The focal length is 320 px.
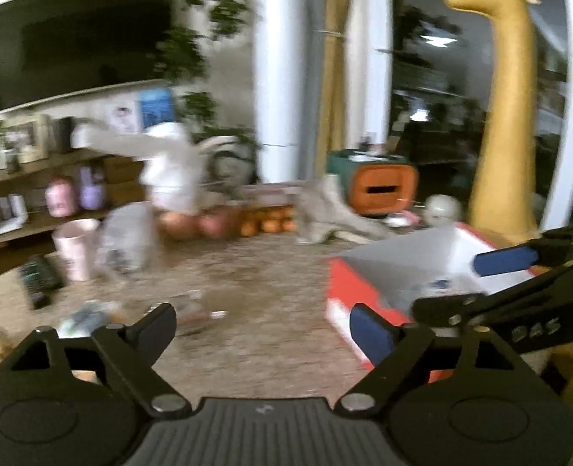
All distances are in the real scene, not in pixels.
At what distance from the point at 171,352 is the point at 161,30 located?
1.794 metres

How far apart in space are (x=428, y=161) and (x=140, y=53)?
2449 mm

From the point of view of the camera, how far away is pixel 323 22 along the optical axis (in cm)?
149.3

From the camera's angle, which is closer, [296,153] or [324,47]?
[324,47]

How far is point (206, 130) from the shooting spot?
5.763 ft

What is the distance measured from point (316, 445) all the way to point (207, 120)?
195.1cm

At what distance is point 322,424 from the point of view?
5.4 centimetres

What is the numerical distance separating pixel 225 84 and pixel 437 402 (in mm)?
2017

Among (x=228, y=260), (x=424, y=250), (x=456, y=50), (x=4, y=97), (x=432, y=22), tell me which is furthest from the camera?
(x=456, y=50)

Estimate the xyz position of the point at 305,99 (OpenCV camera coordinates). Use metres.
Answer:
(0.117, -0.758, 1.732)

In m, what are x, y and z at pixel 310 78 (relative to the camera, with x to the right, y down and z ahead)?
(0.145, -0.867, 1.672)

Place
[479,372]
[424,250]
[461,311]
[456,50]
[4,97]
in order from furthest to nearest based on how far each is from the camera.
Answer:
[456,50] > [4,97] > [424,250] > [461,311] > [479,372]

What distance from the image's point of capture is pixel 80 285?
1.661 feet

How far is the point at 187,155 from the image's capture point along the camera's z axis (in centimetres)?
51.2

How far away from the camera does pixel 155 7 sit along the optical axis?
4.593ft

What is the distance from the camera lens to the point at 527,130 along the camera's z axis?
613mm

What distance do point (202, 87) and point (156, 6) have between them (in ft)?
1.959

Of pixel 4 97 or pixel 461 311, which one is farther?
pixel 4 97

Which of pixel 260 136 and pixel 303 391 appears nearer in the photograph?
pixel 303 391

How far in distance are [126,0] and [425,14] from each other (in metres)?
2.283

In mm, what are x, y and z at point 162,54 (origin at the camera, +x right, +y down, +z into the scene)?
(-683, -1013, 1520)

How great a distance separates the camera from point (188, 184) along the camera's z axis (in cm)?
55.1

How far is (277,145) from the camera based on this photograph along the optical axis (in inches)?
72.51
